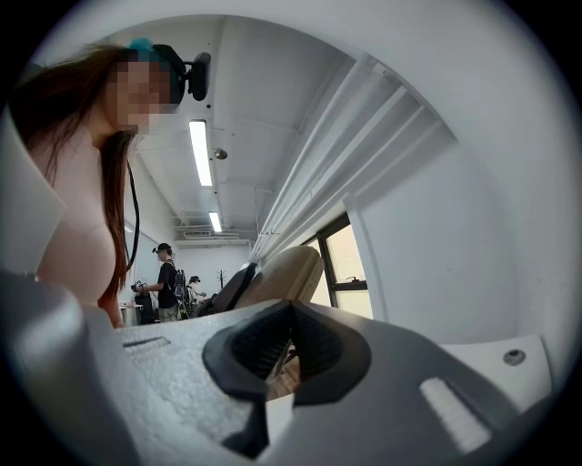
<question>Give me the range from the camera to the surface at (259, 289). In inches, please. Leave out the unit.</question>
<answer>5.5</answer>
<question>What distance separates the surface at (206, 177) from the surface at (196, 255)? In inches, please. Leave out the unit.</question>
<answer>152.1</answer>
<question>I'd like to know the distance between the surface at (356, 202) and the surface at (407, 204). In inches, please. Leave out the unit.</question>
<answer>18.3</answer>
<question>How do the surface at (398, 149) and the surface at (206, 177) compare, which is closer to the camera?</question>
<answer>surface at (398, 149)</answer>
